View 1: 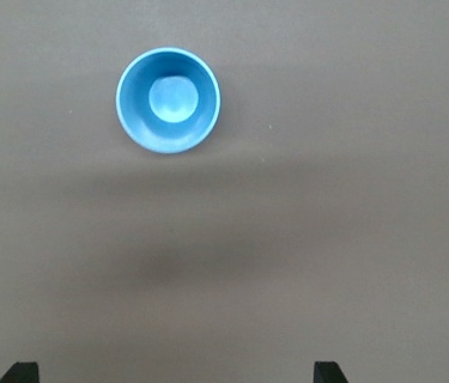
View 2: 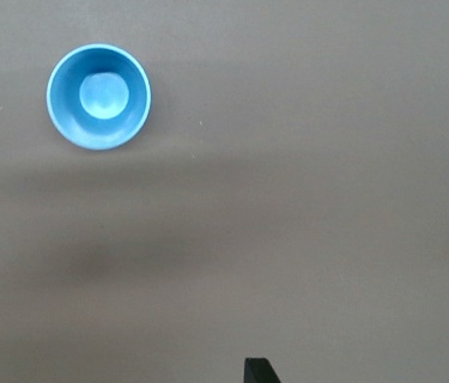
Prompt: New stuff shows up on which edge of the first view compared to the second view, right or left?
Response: Left

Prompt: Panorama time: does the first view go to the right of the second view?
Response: No

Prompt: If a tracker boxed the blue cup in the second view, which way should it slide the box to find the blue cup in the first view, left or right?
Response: Right

